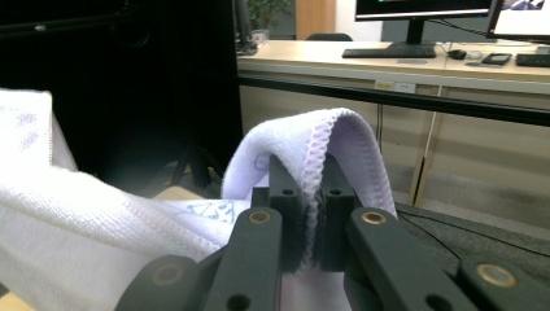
Measured point to point, the surface at x=479, y=55 and the surface at x=435, y=206 are 0.76 metres apart.
The Euclidean distance from the surface at x=457, y=69 to the surface at x=426, y=241 measures 0.77 metres.
The surface at x=418, y=69 appears at a camera distance of 1.17 metres.
